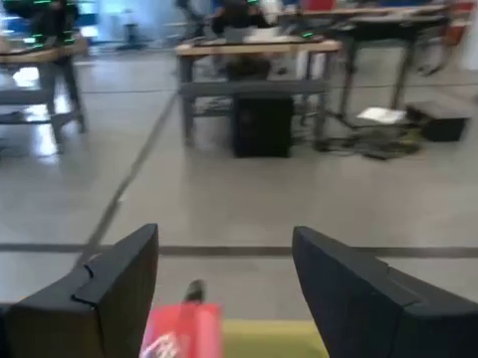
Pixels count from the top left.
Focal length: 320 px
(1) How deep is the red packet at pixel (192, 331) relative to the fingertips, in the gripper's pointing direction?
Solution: 21 mm.
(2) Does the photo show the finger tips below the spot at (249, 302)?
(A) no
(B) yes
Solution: (A) no
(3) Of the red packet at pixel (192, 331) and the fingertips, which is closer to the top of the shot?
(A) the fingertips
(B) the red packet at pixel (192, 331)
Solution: (A) the fingertips
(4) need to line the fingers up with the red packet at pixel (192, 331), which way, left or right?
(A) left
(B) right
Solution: (A) left
